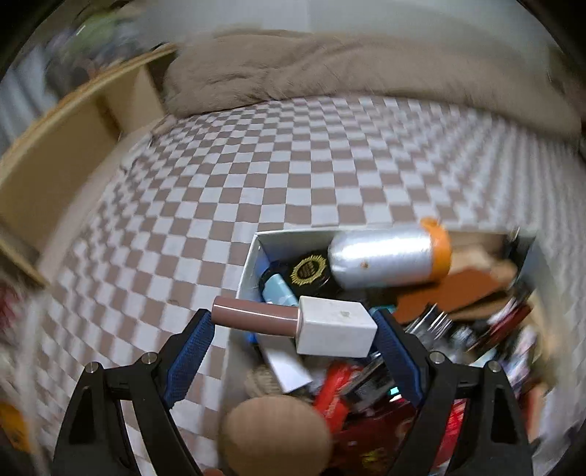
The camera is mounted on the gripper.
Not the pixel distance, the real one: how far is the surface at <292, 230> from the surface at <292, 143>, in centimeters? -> 33.6
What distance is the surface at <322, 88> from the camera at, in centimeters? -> 55.8
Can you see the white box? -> yes
